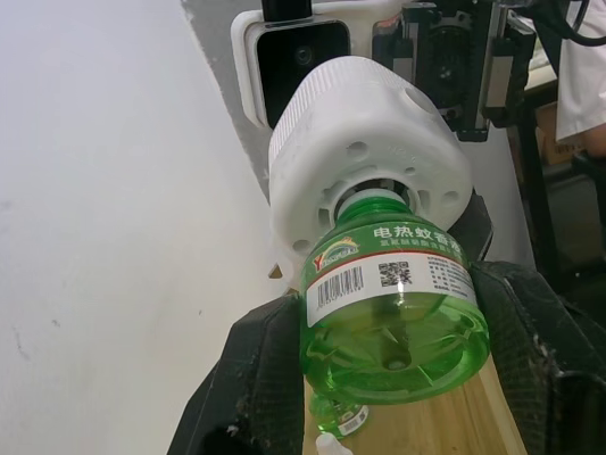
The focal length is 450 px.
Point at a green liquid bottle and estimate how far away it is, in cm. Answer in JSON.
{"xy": [395, 329], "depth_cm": 9.1}
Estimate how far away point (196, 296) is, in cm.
47.5
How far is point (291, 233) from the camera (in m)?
0.125
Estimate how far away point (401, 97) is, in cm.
12.2
